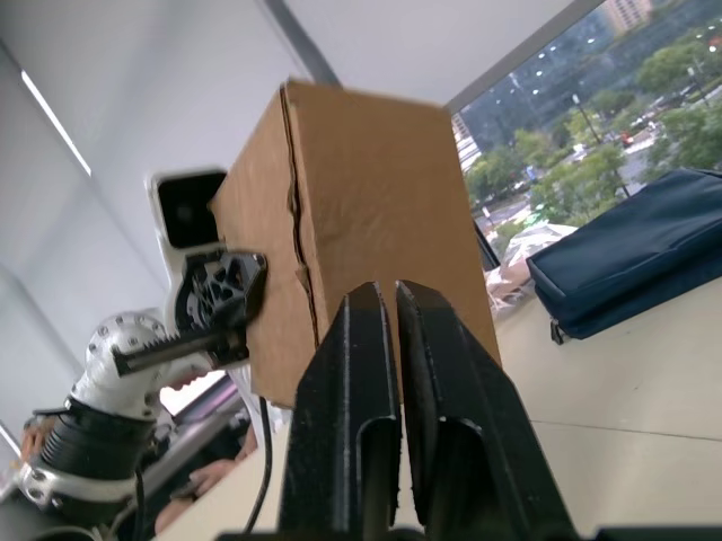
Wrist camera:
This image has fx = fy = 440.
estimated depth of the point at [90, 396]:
26.2 cm
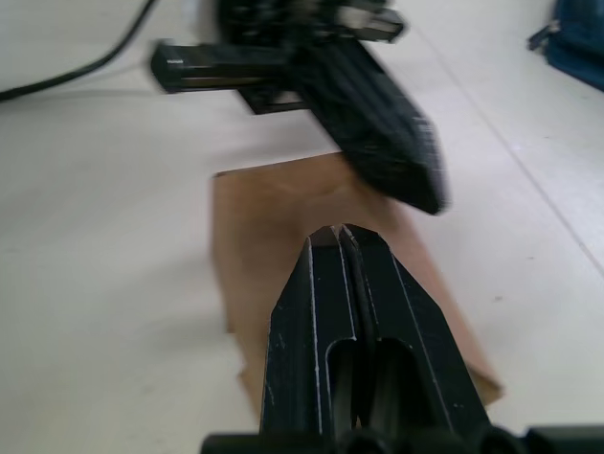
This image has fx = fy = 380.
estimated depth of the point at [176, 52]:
11.3 cm
